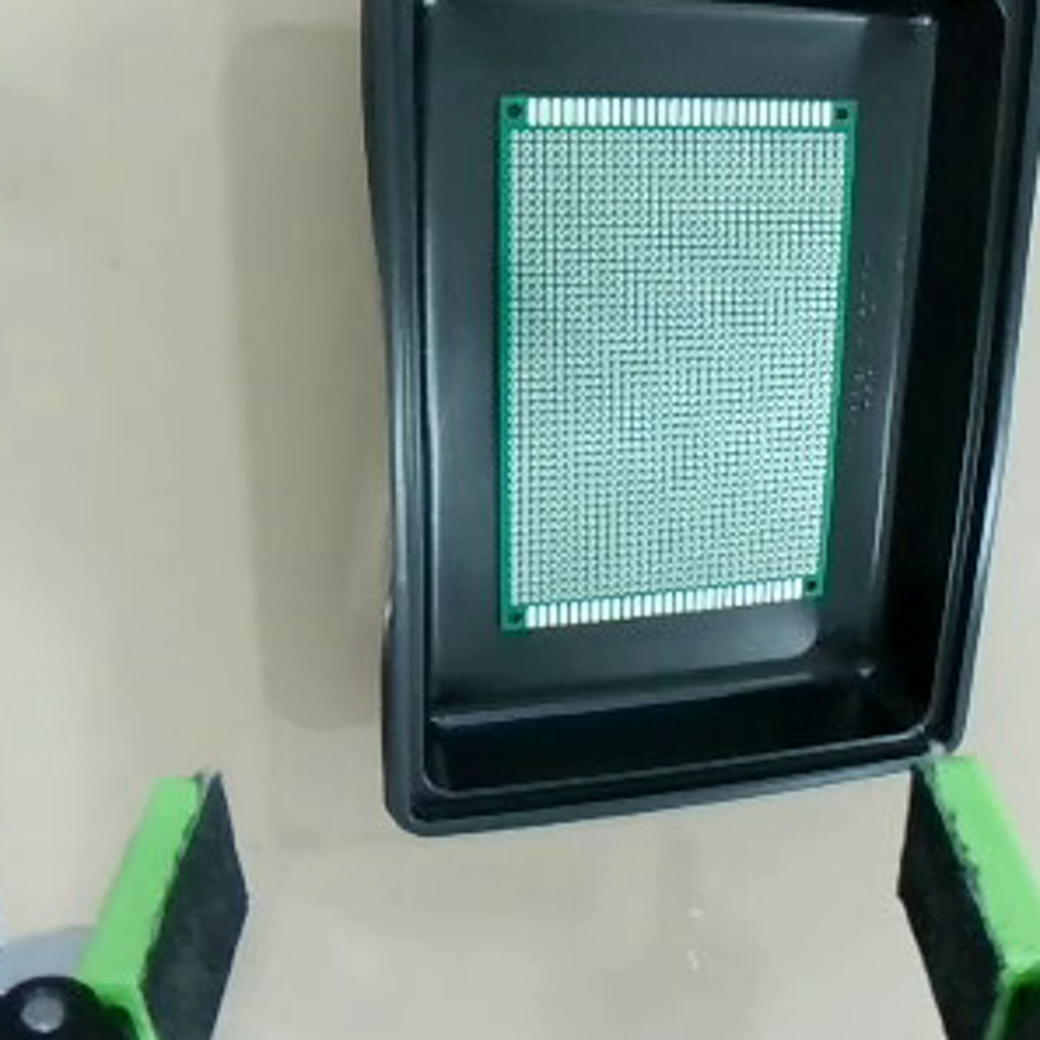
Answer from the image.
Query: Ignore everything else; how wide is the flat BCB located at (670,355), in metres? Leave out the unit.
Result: 0.078
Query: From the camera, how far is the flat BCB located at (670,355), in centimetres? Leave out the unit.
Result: 27.2
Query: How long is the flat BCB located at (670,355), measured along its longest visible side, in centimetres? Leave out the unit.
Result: 11.7
